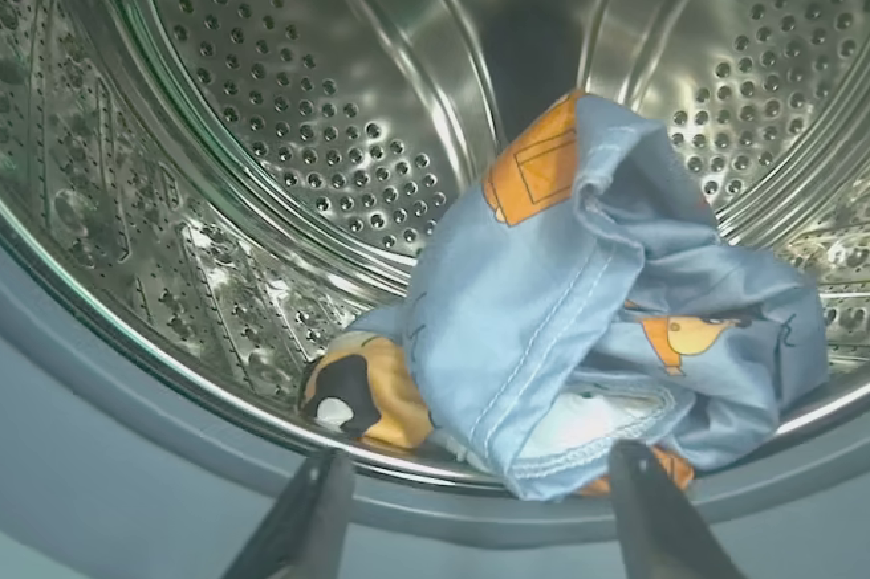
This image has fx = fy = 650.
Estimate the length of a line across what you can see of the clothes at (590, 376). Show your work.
Actual size: about 10.4 cm
Endpoints: (439, 225), (692, 478)
Apparent size = sqrt((692 - 439)^2 + (478 - 225)^2) = 358 px
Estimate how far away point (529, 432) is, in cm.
16.2
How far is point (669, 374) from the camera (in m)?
0.172
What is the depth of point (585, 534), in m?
0.176
